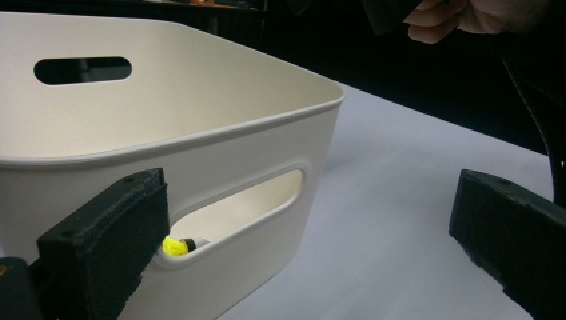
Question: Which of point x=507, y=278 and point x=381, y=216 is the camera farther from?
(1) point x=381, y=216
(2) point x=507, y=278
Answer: 1

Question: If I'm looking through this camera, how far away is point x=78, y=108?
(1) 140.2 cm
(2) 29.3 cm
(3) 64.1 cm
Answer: 2

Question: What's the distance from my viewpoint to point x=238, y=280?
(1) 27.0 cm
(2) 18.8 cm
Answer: 2

